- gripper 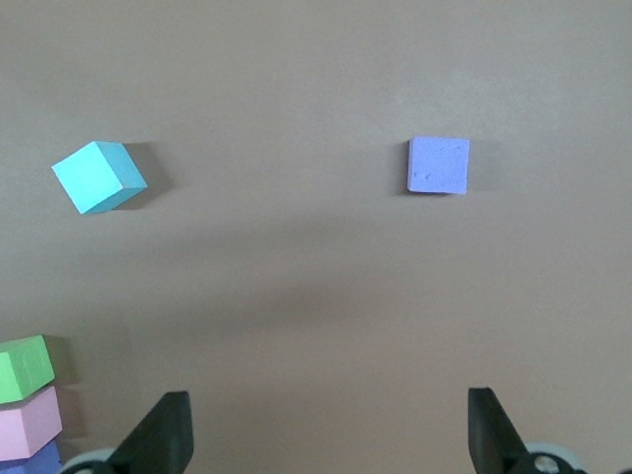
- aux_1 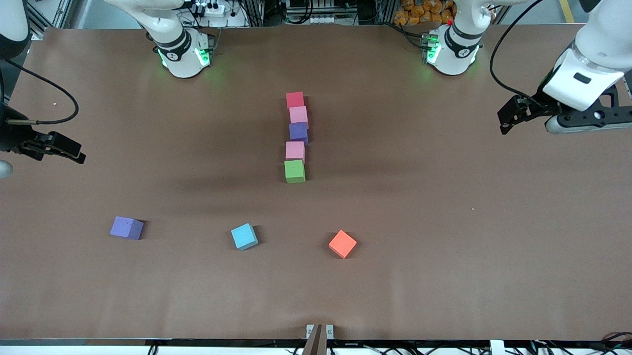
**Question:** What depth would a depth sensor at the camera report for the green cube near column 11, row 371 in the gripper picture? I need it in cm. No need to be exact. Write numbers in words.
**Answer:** fifty-four centimetres

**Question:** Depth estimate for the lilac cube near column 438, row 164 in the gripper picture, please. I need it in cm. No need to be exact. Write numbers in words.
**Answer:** fifty-one centimetres

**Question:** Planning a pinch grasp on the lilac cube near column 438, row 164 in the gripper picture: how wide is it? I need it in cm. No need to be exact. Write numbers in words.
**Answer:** seven centimetres

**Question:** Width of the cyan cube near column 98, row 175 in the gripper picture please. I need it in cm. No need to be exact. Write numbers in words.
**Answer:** eight centimetres

